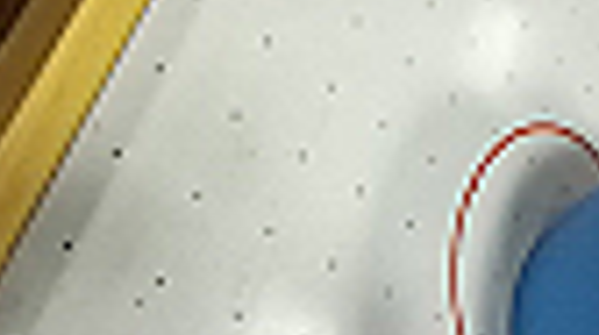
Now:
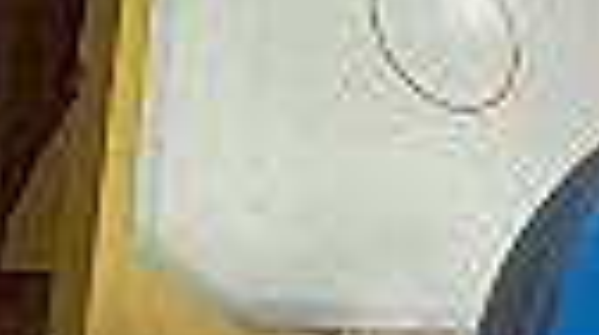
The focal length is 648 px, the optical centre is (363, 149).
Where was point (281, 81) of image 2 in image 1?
out of view
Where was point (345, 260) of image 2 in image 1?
out of view
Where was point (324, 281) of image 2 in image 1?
out of view
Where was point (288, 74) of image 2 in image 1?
[286, 323]
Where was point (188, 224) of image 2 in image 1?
out of view
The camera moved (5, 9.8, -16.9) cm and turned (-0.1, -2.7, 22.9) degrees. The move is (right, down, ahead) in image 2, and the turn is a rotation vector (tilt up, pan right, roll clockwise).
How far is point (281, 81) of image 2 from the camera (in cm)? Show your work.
Match in image 1: out of view, so can't triangulate
Estimated depth ≈ 36.1 cm
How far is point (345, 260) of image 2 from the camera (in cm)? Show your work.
Match in image 1: out of view, so can't triangulate
Estimated depth ≈ 34.8 cm
